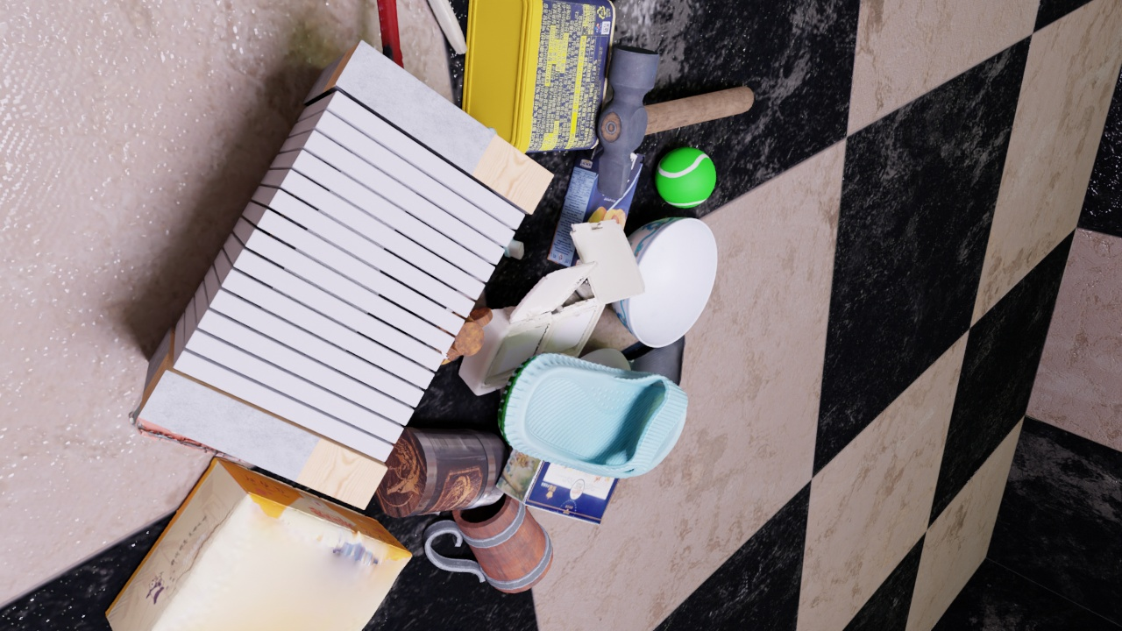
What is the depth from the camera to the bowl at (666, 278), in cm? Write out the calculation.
Edges: (665, 218), (665, 346)
Real size across the line of sight ≈ 14.0 cm
Apparent size = 346 - 218 = 128 px
Focal length ≈ 800 px
Depth = focal length · real size / apparent size = 800 · 14.0 / 128 = 87.5 cm
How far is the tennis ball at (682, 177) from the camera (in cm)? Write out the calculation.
Edges: (654, 177), (716, 177)
Real size across the line of sight ≈ 6.8 cm
Apparent size = 716 - 654 = 62 px
Depth = focal length · real size / apparent size = 800 · 6.8 / 62 = 87.7 cm
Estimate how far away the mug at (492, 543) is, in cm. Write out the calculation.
Edges: (423, 544), (552, 544)
Real size across the line of sight ≈ 13.5 cm
Apparent size = 552 - 423 = 129 px
Depth = focal length · real size / apparent size = 800 · 13.5 / 129 = 83.7 cm
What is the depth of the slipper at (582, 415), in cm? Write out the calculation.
Edges: (501, 397), (680, 435)
Real size across the line of sight ≈ 16.9 cm
Apparent size = √((680 - 501)² + (435 - 397)²) = 183 px
Depth = focal length · real size / apparent size = 800 · 16.9 / 183 = 73.9 cm
